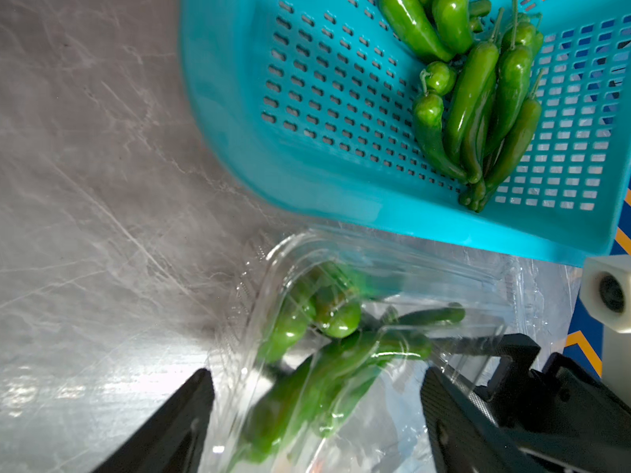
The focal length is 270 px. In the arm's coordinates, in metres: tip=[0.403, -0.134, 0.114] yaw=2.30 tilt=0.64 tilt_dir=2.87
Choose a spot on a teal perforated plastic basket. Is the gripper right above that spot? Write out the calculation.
Teal perforated plastic basket: pixel (301, 73)
Going straight down, the gripper lands at: (243, 295)
Error right in the picture ≈ 0.040 m
Error up in the picture ≈ 0.135 m
Picture right, in the arm's axes = (cos(yaw), sin(yaw)) = (cos(2.30), sin(2.30)) = (-0.666, 0.746)
Picture up, in the arm's axes = (-sin(yaw), cos(yaw)) = (-0.746, -0.666)
Move = error right · picture right + error up · picture up = 0.040 · (-0.666, 0.746) + 0.135 · (-0.746, -0.666) = (-0.127, -0.060) m
Target = tip + move = (0.403, -0.134) + (-0.127, -0.060) = (0.276, -0.194) m
Length of the move = √((-0.127)² + (-0.060)²) = 0.140 m
Lined up (within 0.02 m)? 0.140 ≥ 0.02, so no
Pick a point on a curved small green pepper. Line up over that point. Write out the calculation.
Curved small green pepper: pixel (416, 40)
Going straight down, the gripper lands at: (243, 295)
Error right in the picture ≈ 0.124 m
Error up in the picture ≈ 0.166 m
Picture right, in the arm's axes = (cos(yaw), sin(yaw)) = (cos(2.30), sin(2.30)) = (-0.666, 0.746)
Picture up, in the arm's axes = (-sin(yaw), cos(yaw)) = (-0.746, -0.666)
Move = error right · picture right + error up · picture up = 0.124 · (-0.666, 0.746) + 0.166 · (-0.746, -0.666) = (-0.206, -0.018) m
Target = tip + move = (0.403, -0.134) + (-0.206, -0.018) = (0.197, -0.152) m
Length of the move = √((-0.206)² + (-0.018)²) = 0.207 m
Lined up before moving (within 0.02 m)? 0.207 ≥ 0.02, so no
